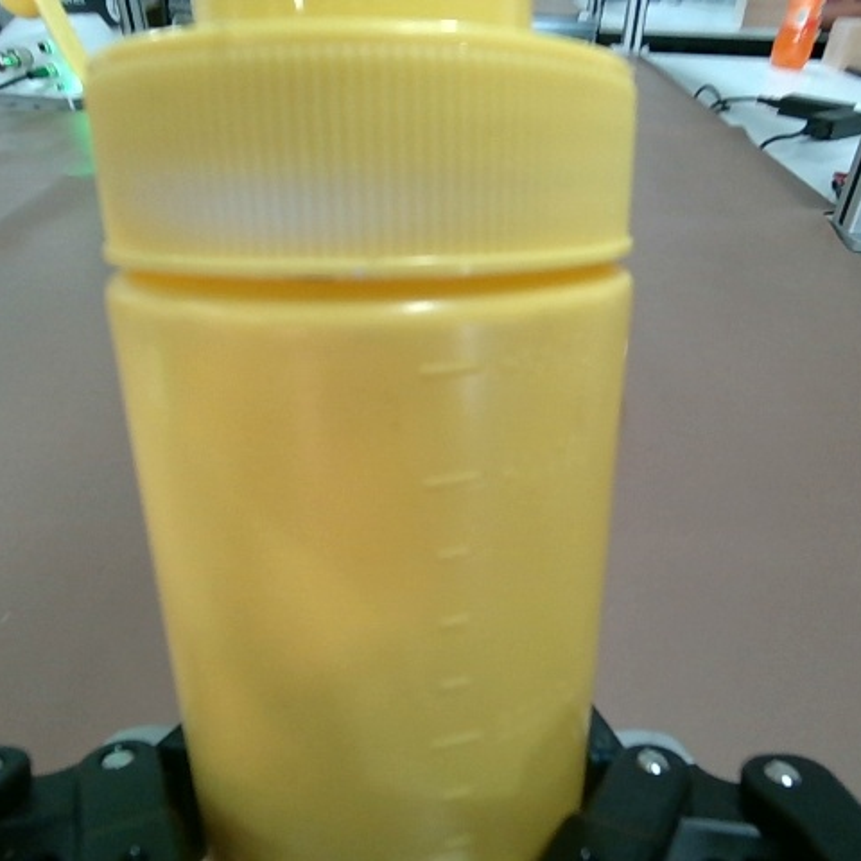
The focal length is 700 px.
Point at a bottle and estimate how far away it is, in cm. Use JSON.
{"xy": [366, 201], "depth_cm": 6.2}
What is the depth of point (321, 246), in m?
0.063
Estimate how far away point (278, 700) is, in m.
0.079
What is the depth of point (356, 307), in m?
0.063
